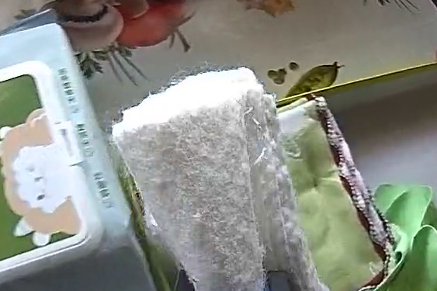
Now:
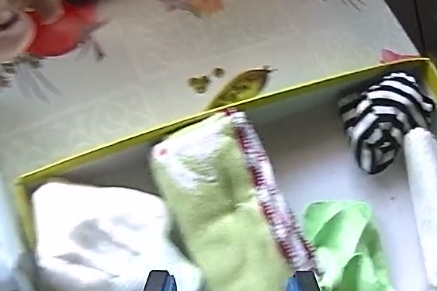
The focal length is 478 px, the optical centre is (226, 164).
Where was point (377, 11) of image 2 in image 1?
[430, 15]
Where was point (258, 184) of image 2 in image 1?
[338, 161]
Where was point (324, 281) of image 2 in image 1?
[398, 249]
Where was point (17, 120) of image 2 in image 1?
[110, 101]
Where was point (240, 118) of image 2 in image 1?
[321, 102]
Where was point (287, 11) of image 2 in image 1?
[351, 13]
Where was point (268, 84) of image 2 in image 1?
[337, 78]
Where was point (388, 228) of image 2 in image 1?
out of view
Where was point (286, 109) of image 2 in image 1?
[356, 99]
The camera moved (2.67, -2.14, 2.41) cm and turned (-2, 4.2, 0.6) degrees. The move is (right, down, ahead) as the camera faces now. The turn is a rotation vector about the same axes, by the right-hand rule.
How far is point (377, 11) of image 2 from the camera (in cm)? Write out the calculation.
Same point in image 1: (430, 15)
Lens distortion: too large to triangulate
Estimated depth ≈ 36.1 cm
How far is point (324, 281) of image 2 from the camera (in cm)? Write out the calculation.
Same point in image 1: (398, 249)
Lens distortion: too large to triangulate
Estimated depth ≈ 22.6 cm
